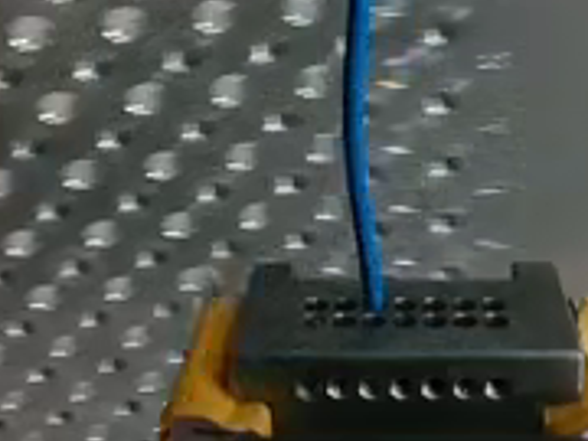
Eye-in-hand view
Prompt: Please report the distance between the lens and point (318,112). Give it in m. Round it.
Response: About 0.24 metres.

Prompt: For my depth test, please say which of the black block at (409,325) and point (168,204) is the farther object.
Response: Point (168,204) is the more distant one.

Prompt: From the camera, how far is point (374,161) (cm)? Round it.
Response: Close to 25 centimetres.

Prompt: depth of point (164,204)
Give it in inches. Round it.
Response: 10 inches from the camera.

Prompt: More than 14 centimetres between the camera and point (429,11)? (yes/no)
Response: yes

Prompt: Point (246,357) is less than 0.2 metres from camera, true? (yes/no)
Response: yes

